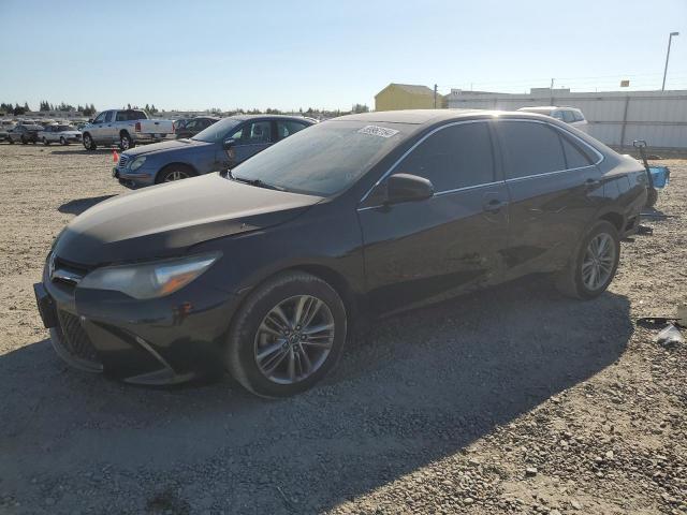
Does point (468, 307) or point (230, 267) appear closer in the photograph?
point (230, 267)

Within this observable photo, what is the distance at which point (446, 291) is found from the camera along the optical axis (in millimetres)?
3865

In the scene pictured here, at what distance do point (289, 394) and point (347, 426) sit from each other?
426 millimetres

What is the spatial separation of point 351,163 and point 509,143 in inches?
55.6

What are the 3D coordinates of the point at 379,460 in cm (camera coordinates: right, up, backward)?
(18, -102, -272)

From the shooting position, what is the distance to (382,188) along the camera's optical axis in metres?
3.48

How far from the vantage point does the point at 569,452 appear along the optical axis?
2.80 metres

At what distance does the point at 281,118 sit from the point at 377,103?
3478 centimetres

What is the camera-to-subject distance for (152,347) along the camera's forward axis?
9.20ft

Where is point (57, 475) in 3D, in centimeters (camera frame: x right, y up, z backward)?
(-136, -104, -258)

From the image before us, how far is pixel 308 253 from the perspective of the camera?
312cm

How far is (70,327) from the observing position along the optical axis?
3037 mm

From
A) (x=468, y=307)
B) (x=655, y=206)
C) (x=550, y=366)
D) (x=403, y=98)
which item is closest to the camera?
(x=550, y=366)

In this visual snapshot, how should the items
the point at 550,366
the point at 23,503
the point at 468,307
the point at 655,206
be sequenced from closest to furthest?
the point at 23,503 < the point at 550,366 < the point at 468,307 < the point at 655,206

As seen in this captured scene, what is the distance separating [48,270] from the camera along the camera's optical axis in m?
3.30

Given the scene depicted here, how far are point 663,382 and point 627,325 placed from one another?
0.94 m

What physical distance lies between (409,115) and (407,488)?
9.02ft

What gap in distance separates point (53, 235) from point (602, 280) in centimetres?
662

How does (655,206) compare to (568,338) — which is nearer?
(568,338)

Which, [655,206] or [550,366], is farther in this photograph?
[655,206]

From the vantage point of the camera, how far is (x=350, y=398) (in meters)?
3.28

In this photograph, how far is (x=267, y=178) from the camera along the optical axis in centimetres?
393

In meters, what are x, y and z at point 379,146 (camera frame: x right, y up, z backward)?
(0.25, 0.76, -3.73)
